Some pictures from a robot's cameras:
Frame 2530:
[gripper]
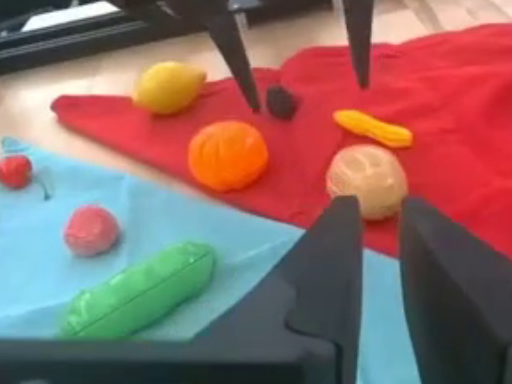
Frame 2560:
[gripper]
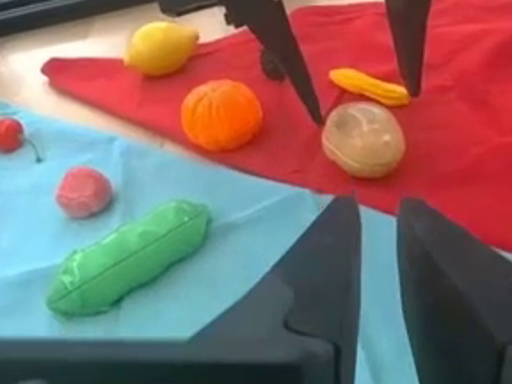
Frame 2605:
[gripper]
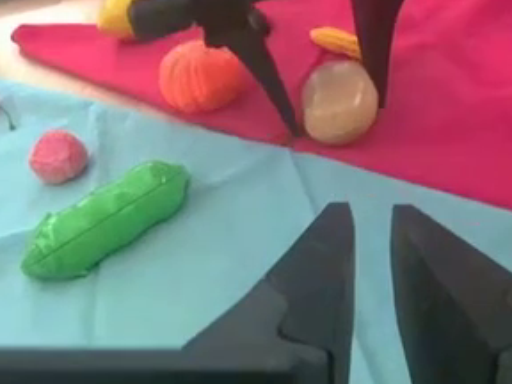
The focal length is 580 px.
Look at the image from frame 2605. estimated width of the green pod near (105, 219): 3cm.
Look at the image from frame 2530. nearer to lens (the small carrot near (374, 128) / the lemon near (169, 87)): The small carrot.
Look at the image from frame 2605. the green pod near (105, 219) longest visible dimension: 9cm.
